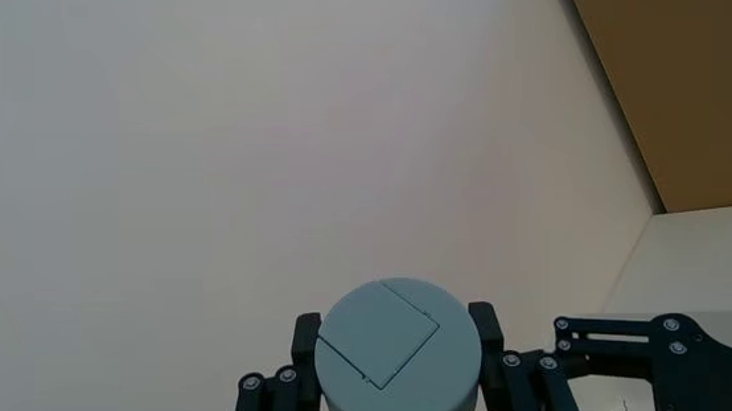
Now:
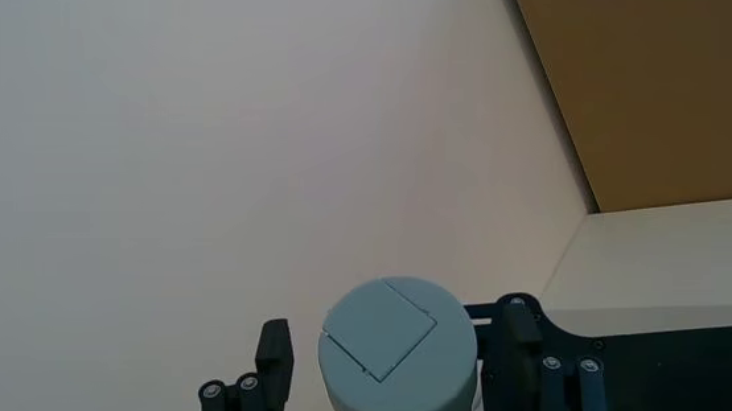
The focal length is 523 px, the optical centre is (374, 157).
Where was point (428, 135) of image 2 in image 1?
[489, 140]
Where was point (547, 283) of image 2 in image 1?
[613, 285]
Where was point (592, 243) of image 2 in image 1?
[659, 245]
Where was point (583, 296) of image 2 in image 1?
[651, 300]
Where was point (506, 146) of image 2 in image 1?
[567, 148]
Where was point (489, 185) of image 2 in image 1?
[551, 188]
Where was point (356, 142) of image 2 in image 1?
[420, 149]
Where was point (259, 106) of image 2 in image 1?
[329, 117]
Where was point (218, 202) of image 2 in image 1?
[295, 210]
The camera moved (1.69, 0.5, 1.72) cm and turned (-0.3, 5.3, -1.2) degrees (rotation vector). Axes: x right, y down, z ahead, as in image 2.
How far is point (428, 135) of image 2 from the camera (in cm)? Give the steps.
In image 1: (489, 140)
Lens distortion: small
Without the rotation = (489, 140) rotated by (0.3, -5.3, 1.2) degrees = (440, 139)
Shift in x = 440 - 428 = 12 px
Pixels from centre = 440 - 374 = 66 px
Depth = (focal length * move right - pixels from centre * move ahead) / shift = (523 * 1.69 - 66 * 1.72) / 12 = (883.87 - 113.52) / 12 = 770.35 / 12 = 64.2 cm
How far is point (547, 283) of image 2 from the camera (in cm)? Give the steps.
In image 1: (613, 285)
Lens distortion: small
Without the rotation = (613, 285) rotated by (0.3, -5.3, 1.2) degrees = (554, 282)
Shift in x = 554 - 547 = 7 px, too small to triangulate
Depth ≈ 79.0 cm
